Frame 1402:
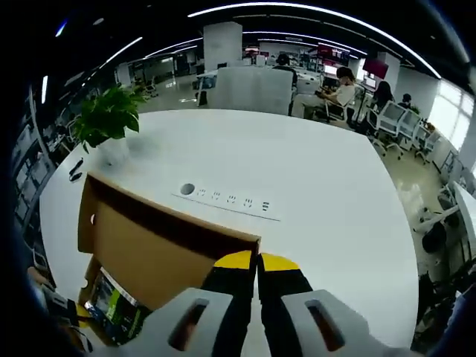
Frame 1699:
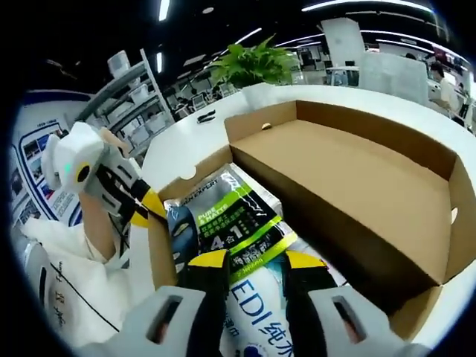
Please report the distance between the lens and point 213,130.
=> 66.6 centimetres.
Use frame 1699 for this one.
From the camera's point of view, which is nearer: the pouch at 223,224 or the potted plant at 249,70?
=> The pouch.
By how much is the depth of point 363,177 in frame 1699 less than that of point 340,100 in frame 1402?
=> 160.6 centimetres.
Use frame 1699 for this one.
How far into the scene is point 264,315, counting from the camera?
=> 7.8 centimetres.
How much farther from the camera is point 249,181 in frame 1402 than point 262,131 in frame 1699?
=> 17.7 centimetres.
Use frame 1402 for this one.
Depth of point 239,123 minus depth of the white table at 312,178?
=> 25.1 centimetres.
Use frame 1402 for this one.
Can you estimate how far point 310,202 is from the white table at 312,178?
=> 9.2 centimetres.
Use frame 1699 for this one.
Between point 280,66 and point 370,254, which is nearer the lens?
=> Point 370,254.
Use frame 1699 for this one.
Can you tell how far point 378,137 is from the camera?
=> 15.6 centimetres.
